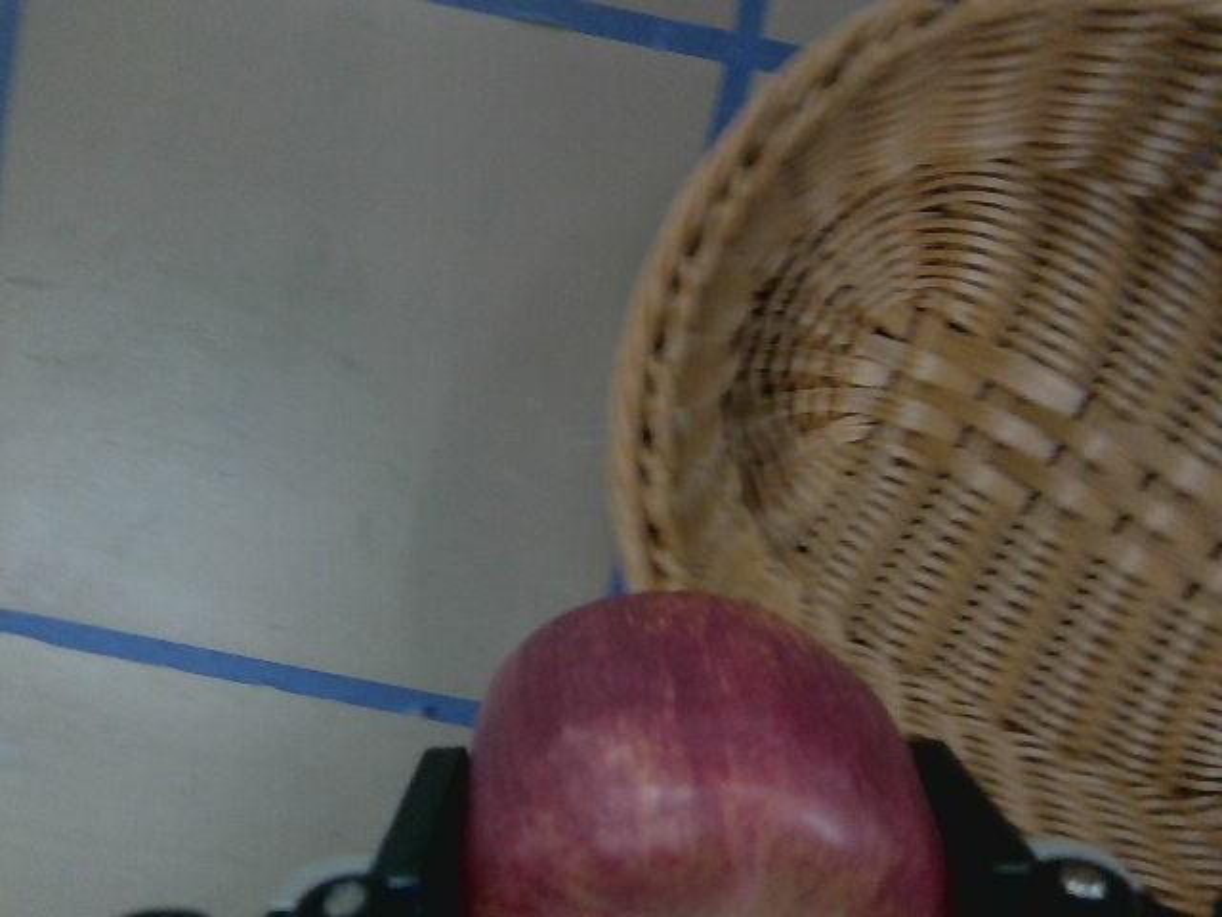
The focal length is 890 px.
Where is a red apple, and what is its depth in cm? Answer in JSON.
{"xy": [680, 759], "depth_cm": 12.6}
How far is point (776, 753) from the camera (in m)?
0.128
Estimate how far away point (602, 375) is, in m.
0.298
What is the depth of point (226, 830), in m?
0.320
